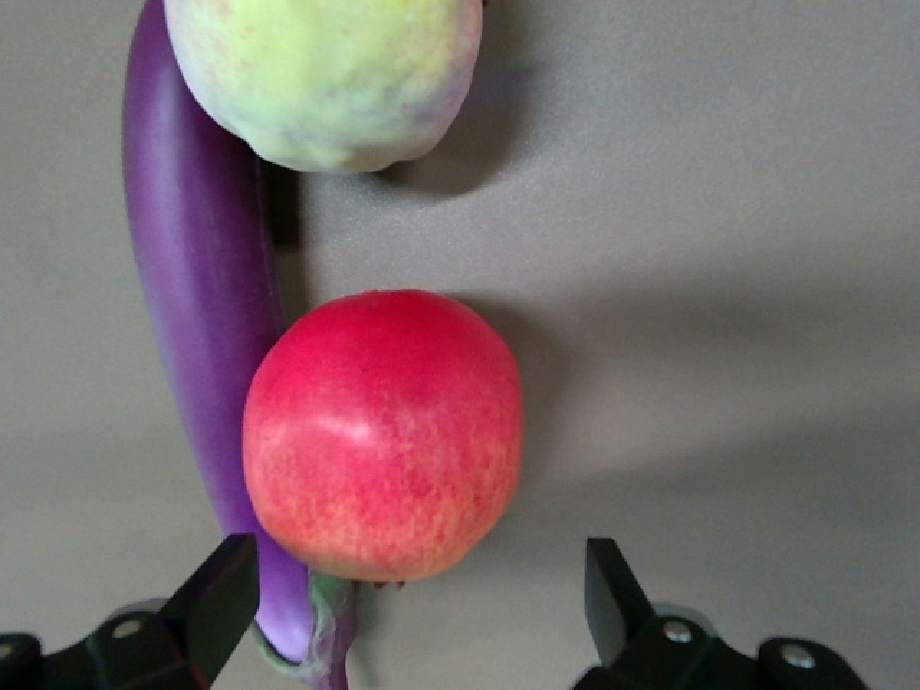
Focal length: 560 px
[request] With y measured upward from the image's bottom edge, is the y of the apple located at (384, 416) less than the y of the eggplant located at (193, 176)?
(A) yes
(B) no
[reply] (A) yes
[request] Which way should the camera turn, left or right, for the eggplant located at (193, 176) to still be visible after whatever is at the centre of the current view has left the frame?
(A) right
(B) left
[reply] (B) left
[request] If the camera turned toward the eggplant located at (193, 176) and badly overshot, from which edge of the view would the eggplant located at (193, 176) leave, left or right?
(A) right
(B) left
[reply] (A) right
